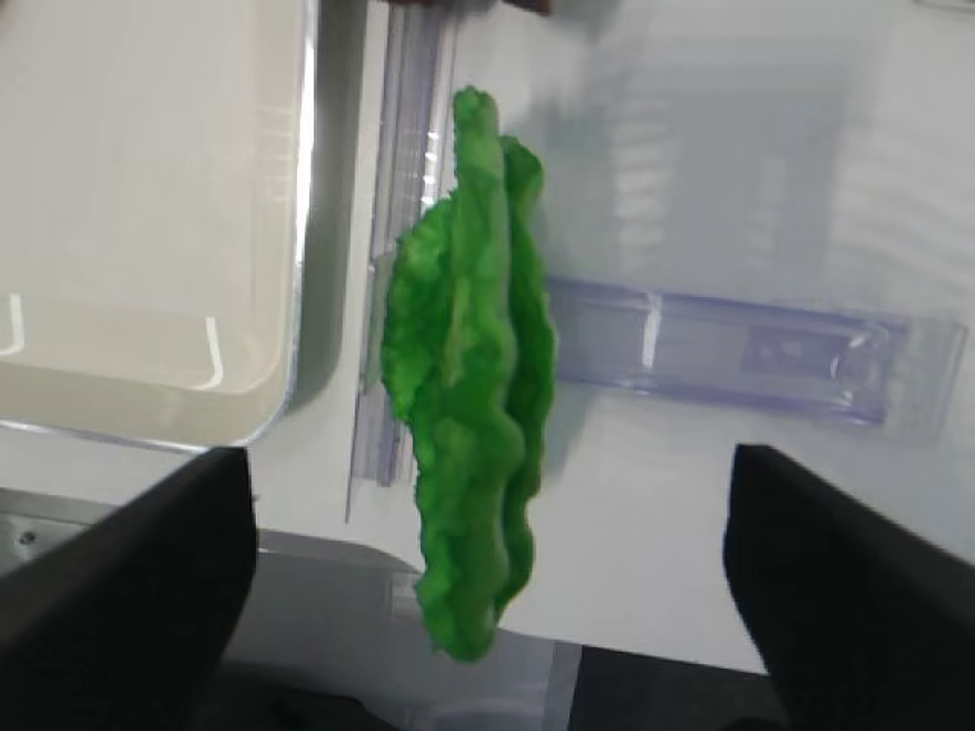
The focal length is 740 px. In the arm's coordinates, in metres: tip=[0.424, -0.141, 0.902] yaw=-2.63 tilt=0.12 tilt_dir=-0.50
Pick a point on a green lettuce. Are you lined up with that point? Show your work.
Green lettuce: pixel (463, 440)
Going straight down, the gripper lands at: (489, 494)
Gap right in the picture ≈ -0.004 m
Gap up in the picture ≈ 0.010 m
Picture right, in the arm's axes = (cos(yaw), sin(yaw)) = (cos(-2.63), sin(-2.63)) = (-0.872, -0.490)
Picture up, in the arm's axes = (-sin(yaw), cos(yaw)) = (0.490, -0.872)
Move = gap right × picture right + gap up × picture up = -0.004 × (-0.872, -0.490) + 0.010 × (0.490, -0.872) = (0.008, -0.007) m
Goal = tip + move = (0.424, -0.141) + (0.008, -0.007) = (0.432, -0.148) m
Distance to move = √(0.008² + (-0.007)²) = 0.011 m
Lined up (within 0.02 m)? 0.011 < 0.02, so yes
